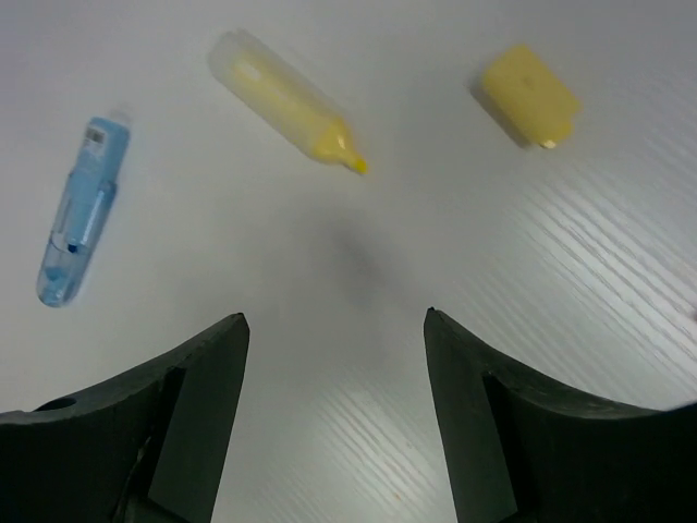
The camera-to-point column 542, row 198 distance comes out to 7.5 inches.
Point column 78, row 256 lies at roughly 9.9 inches from the camera.
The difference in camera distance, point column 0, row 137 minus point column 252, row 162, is 1.7 inches.
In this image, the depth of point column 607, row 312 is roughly 7.3 inches.
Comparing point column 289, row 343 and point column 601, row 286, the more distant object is point column 289, row 343.
